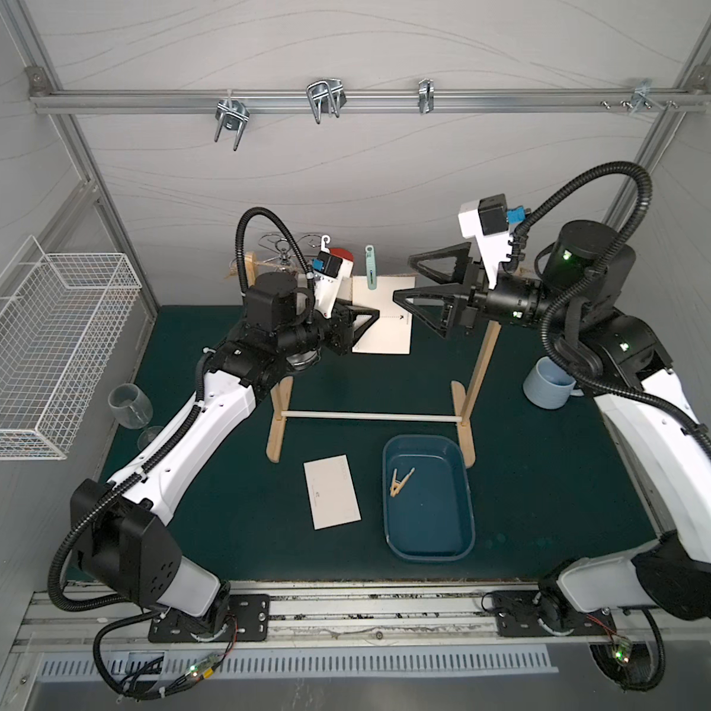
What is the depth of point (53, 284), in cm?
78.7
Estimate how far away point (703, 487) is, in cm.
39.7
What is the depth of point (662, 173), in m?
0.92
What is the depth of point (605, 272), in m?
0.40
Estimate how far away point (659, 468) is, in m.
0.43
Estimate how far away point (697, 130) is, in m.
0.83
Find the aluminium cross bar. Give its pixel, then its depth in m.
(685, 99), 0.806 m
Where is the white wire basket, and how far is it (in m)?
(44, 341), 0.736 m
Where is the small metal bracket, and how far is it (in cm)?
(426, 102), 79.6 cm
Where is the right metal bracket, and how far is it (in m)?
(642, 96), 0.786 m
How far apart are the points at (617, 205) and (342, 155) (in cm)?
65.3
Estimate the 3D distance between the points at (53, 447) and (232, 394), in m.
0.27
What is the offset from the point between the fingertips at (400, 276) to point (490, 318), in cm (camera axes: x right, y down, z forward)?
10.0, 5.4, -3.5
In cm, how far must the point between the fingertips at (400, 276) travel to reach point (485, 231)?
12.1
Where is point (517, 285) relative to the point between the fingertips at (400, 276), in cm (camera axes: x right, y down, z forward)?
12.4, 1.9, -5.3
